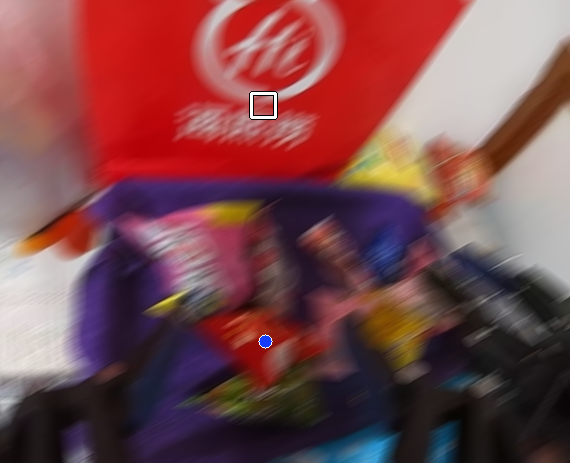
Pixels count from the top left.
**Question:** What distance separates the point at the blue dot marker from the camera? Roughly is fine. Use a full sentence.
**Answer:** The range from the camera to the point at the blue dot marker is 0.13 meters.

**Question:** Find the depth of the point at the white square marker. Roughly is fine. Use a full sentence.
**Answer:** The distance between the lens and the point at the white square marker is 0.18 meters.

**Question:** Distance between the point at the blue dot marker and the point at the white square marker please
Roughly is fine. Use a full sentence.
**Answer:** The point at the white square marker lies at a distance from the point at the blue dot marker of about 0.15 meters.

